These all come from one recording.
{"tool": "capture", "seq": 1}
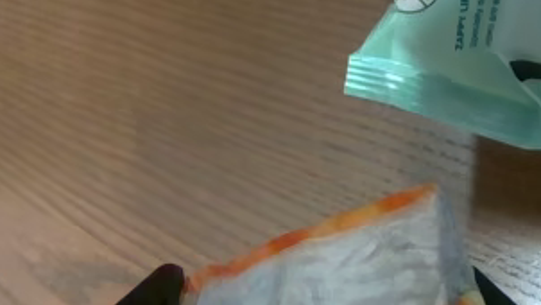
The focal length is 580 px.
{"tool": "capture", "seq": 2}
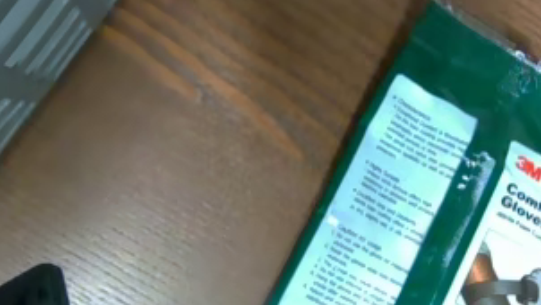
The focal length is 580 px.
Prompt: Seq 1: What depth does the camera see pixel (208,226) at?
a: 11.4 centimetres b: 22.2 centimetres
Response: b: 22.2 centimetres

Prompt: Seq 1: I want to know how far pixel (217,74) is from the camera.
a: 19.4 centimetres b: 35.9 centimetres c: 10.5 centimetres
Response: a: 19.4 centimetres

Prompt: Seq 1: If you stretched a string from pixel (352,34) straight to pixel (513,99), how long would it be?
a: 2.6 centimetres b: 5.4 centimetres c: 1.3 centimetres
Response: b: 5.4 centimetres

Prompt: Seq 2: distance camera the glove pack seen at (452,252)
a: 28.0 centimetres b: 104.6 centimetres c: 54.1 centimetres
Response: a: 28.0 centimetres

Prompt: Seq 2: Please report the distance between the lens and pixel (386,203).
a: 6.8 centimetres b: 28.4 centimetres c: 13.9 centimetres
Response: b: 28.4 centimetres

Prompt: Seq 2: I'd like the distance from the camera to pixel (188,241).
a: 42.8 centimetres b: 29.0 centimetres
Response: b: 29.0 centimetres

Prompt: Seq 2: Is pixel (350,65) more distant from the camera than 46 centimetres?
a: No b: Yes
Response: a: No

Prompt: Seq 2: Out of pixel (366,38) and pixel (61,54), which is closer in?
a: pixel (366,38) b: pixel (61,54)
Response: b: pixel (61,54)

